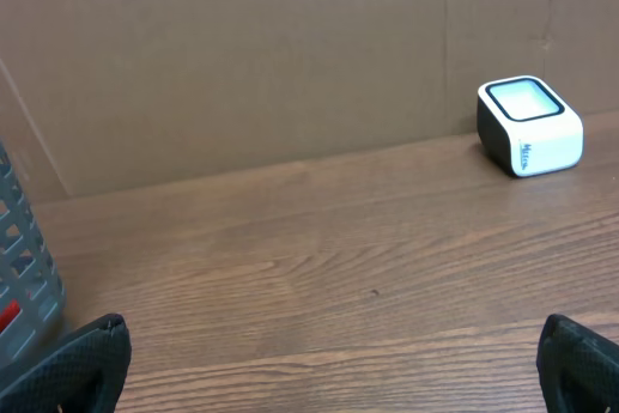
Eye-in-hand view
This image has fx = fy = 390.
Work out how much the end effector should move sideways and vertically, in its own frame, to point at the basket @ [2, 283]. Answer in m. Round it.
Move the gripper 0.25 meters left and 0.12 meters down.

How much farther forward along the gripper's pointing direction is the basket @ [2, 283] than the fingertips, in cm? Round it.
17 centimeters ahead.

